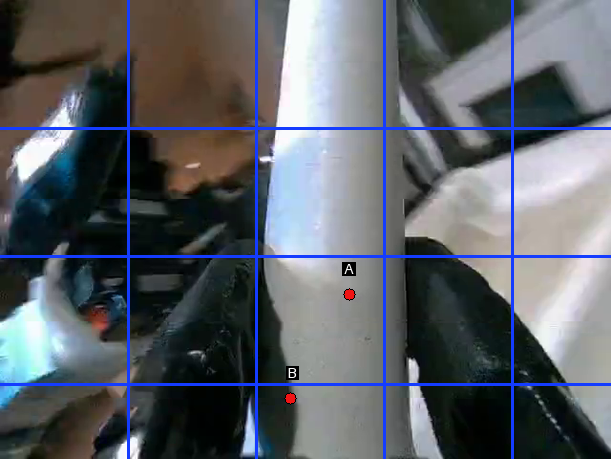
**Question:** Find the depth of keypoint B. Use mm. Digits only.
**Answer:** 78

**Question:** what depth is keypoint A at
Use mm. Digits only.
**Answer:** 82

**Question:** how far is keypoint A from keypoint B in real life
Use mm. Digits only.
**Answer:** 25

